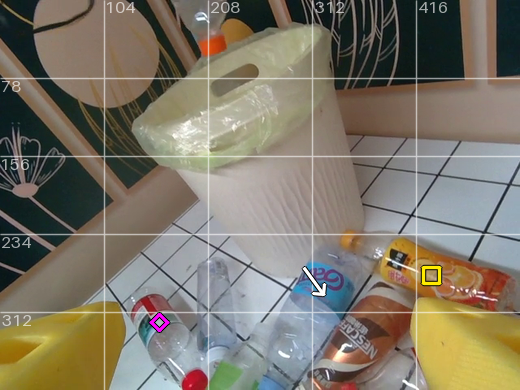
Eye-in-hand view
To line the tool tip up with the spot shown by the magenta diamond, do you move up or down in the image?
Down
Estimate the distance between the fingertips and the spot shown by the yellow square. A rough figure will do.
33 cm
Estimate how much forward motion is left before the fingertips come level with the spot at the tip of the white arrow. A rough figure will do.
22 cm
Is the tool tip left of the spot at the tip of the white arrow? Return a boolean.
True
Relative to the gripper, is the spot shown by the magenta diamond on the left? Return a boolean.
True
